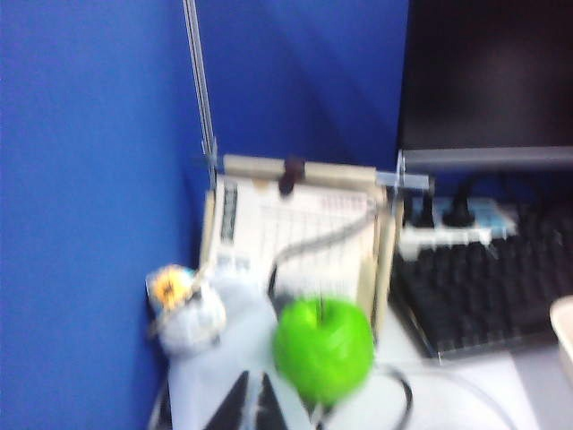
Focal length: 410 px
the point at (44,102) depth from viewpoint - 8.5in.
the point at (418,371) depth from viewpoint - 14.4in.
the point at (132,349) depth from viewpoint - 12.2in.
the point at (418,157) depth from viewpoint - 16.8in.
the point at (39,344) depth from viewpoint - 8.0in.
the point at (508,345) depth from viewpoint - 14.5in.
